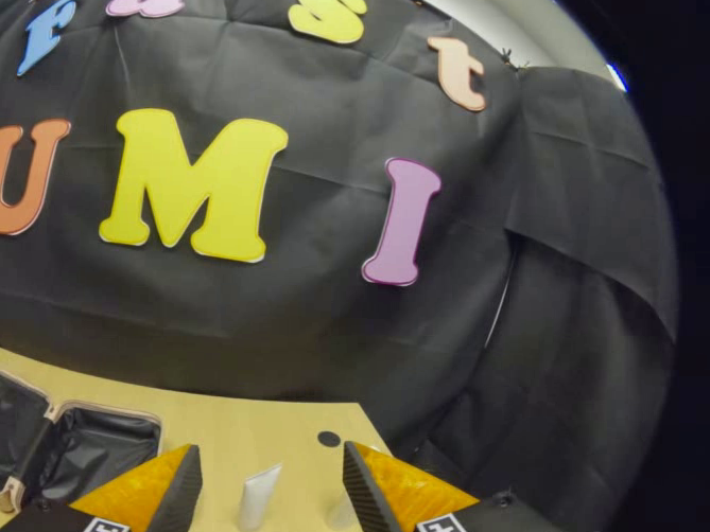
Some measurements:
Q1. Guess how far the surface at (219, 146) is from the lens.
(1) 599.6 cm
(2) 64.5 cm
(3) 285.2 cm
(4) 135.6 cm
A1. (2) 64.5 cm

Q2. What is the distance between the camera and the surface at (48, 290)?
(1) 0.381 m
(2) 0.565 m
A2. (2) 0.565 m

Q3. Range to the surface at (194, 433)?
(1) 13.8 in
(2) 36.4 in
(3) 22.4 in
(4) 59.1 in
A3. (3) 22.4 in

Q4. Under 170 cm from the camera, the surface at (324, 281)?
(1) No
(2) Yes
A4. (2) Yes

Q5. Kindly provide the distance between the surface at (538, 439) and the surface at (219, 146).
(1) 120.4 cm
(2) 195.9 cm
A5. (1) 120.4 cm

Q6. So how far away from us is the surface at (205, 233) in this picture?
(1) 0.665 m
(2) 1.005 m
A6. (1) 0.665 m

